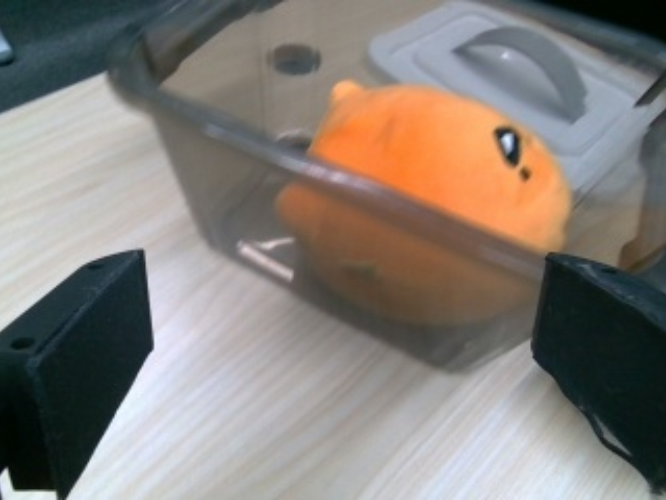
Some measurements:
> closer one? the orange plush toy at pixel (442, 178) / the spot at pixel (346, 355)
The orange plush toy at pixel (442, 178).
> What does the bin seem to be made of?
It seems to be made of translucent grey plastic.
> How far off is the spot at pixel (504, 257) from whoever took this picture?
15.0 centimeters.
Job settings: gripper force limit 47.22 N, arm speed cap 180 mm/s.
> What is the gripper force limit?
The gripper force limit is 47.22 N.
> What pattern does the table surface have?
It has a pale, streaky wood-grain pattern.
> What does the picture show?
An orange plush toy sits with a grey handled item in a see-through grey bin on a light table, with black gripper fingers at either side.
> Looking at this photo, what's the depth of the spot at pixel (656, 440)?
7.0 centimeters.
